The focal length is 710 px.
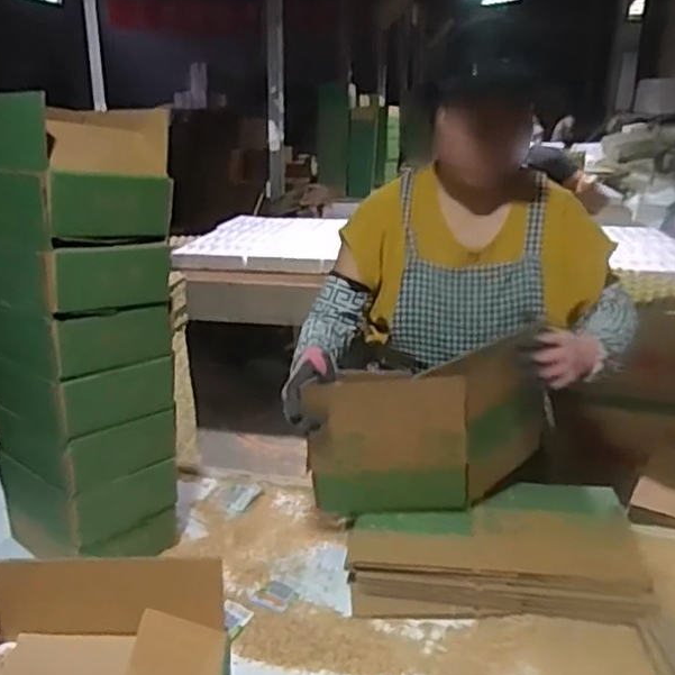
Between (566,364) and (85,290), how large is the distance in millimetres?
723

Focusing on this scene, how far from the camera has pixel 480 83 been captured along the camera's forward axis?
3.705 ft

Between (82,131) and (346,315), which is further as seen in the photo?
(346,315)

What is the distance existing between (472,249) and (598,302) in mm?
247

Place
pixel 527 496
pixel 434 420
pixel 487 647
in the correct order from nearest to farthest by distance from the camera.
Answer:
pixel 487 647, pixel 434 420, pixel 527 496

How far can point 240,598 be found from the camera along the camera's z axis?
1.062 meters

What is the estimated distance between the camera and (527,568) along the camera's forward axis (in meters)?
1.072

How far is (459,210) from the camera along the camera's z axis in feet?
4.171

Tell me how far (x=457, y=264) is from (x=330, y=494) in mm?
462

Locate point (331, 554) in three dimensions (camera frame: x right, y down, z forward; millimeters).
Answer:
(-10, 371, 1189)

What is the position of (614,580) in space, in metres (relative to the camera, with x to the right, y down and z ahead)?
(0.412, 0.361, 1.052)

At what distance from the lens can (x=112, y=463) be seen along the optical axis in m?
1.059

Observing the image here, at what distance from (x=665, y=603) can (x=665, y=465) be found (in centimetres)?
101.3

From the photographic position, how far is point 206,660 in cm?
69.1

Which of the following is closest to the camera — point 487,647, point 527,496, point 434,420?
point 487,647

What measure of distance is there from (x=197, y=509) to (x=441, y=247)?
661 millimetres

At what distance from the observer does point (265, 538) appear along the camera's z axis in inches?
48.46

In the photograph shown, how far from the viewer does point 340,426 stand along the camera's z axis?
109.5 centimetres

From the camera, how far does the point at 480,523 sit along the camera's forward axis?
1157 millimetres

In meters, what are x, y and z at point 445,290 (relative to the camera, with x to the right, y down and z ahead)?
(0.191, -0.082, 1.278)

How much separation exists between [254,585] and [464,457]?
39.0 centimetres

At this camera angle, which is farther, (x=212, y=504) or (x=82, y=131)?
(x=212, y=504)

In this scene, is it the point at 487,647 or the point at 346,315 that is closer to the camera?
the point at 487,647
